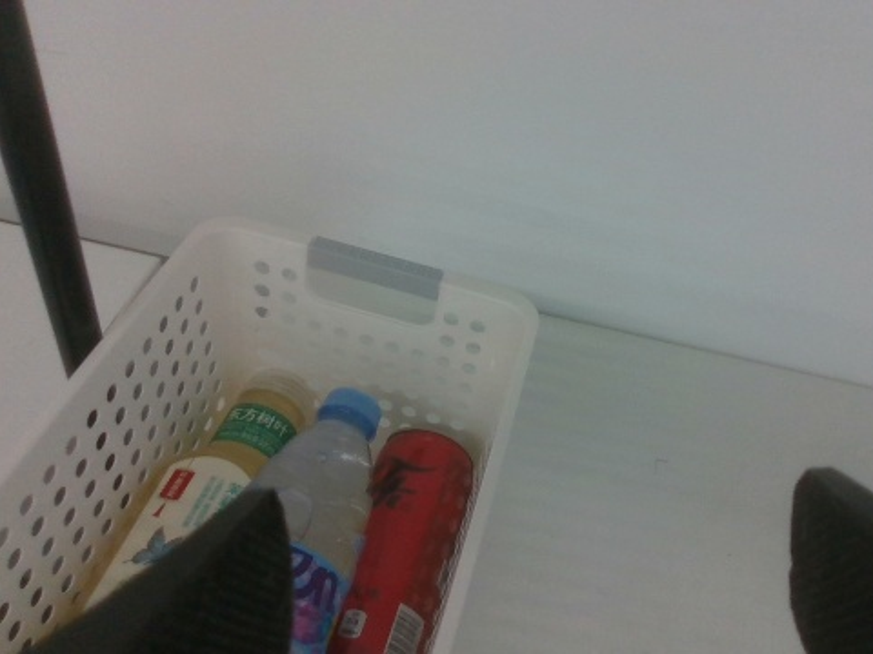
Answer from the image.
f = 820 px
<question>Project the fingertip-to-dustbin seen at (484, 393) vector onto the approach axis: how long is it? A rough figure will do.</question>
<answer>~0.33 meters</answer>
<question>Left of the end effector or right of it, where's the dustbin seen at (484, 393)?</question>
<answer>Left</answer>
